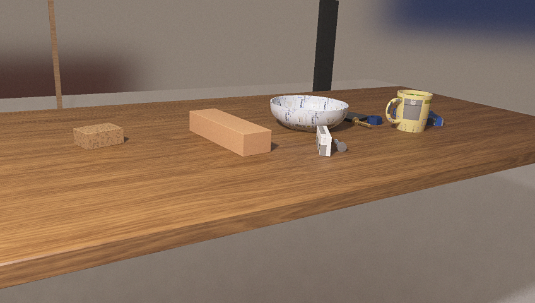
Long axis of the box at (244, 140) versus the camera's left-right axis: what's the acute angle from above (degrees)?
53°
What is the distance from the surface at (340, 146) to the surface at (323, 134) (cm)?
4.8 centimeters
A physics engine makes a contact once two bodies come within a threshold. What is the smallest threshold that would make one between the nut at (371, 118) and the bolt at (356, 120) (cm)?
3.0 centimeters
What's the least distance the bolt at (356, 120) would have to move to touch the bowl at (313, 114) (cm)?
3.5 centimeters
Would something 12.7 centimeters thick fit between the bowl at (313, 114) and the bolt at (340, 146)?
no
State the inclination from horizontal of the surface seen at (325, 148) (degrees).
90°
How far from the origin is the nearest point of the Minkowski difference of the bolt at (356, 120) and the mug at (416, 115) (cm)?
3.8 centimeters
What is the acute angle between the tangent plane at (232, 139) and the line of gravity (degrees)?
0°
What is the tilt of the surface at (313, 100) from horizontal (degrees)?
84°
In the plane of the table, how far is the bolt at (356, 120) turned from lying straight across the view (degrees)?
55°
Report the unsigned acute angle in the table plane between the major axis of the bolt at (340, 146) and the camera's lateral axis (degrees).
83°
